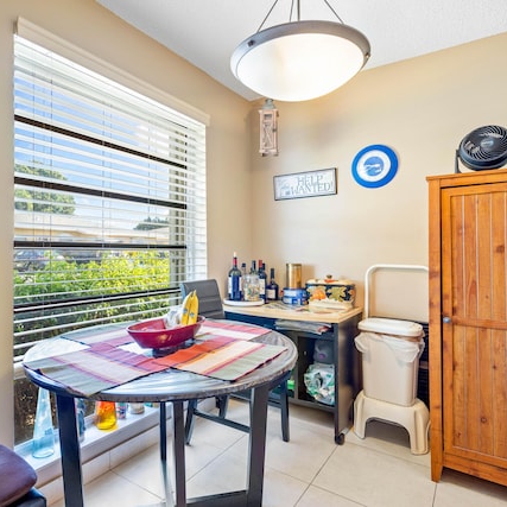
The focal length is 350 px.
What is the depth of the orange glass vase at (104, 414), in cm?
203.7
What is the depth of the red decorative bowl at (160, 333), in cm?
137.1
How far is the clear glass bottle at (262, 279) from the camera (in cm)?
298.4
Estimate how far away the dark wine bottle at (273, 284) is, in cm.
302.7
